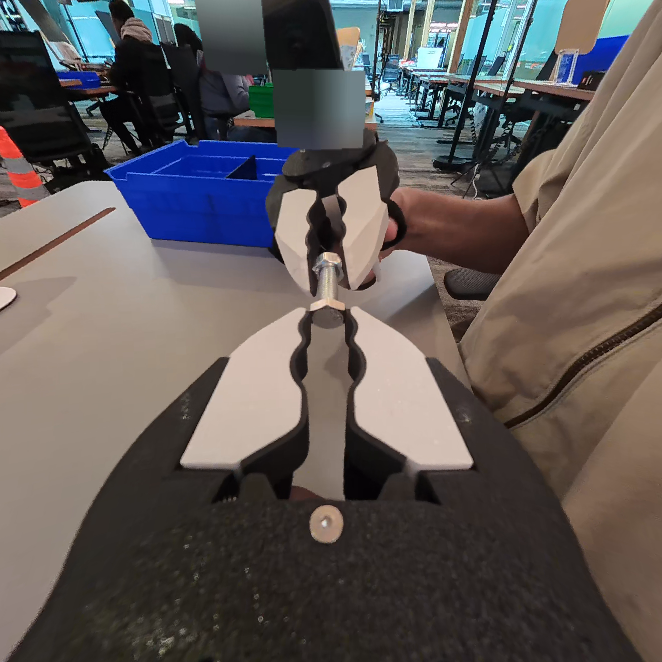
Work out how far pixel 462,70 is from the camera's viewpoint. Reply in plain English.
4854 millimetres from the camera.
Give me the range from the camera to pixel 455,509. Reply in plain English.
Somewhere near 55 millimetres.
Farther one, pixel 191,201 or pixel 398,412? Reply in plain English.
Pixel 191,201, it's more distant.
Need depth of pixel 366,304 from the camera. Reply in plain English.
It's 345 millimetres away.
